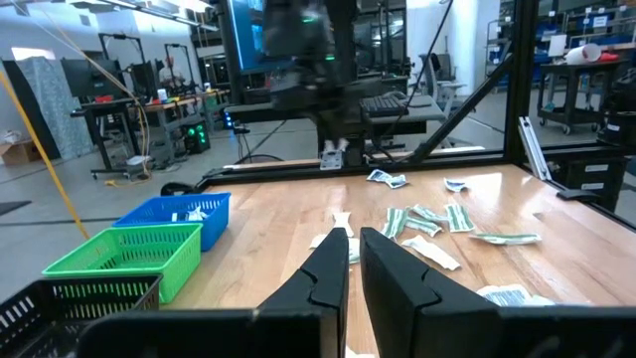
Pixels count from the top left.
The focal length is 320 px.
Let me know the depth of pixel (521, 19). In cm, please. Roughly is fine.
The camera is 62 centimeters from pixel (521, 19).
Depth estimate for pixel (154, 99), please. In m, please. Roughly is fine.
About 3.55 meters from the camera.
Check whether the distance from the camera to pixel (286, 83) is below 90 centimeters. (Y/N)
Y
